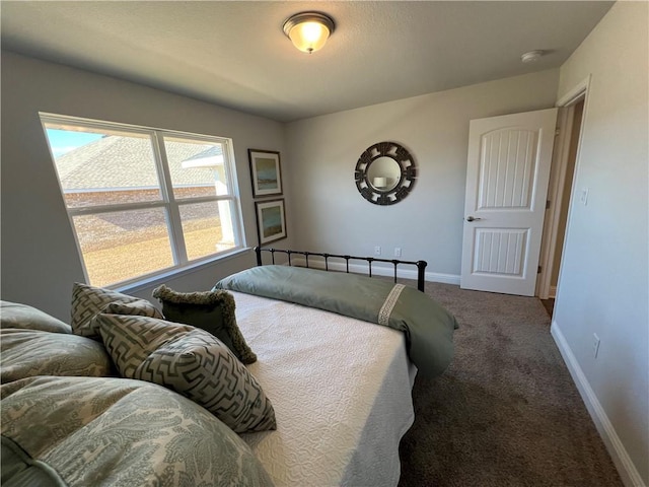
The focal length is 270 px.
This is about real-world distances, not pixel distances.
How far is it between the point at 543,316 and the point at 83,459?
3.26 metres

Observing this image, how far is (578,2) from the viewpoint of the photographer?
154 centimetres

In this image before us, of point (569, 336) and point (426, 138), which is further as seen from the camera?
point (426, 138)

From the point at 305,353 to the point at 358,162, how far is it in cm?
293

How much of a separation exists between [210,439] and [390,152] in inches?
134

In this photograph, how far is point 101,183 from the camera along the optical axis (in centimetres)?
222

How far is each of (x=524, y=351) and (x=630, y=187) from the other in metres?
1.34

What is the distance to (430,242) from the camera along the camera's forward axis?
11.4 feet

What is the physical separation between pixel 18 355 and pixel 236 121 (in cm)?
315

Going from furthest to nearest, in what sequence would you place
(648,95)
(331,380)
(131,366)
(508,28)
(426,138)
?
(426,138) > (508,28) > (648,95) > (331,380) > (131,366)

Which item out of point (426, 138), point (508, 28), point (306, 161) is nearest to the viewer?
point (508, 28)

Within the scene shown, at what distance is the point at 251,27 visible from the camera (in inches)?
63.8

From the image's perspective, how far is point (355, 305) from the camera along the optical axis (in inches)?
59.4

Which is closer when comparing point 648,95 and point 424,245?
point 648,95

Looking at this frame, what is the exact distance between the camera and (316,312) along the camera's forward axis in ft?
5.22

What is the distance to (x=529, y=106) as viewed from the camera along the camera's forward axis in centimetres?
269

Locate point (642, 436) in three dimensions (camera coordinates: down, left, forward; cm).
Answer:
(82, -134, 114)

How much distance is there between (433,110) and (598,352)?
269cm

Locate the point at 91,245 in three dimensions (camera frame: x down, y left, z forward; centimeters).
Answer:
(1, 190, 219)

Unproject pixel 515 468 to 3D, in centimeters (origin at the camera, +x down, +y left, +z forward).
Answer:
(106, -90, 127)

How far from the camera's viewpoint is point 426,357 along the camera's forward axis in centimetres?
137

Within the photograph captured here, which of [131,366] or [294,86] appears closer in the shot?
[131,366]

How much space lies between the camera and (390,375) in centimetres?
115
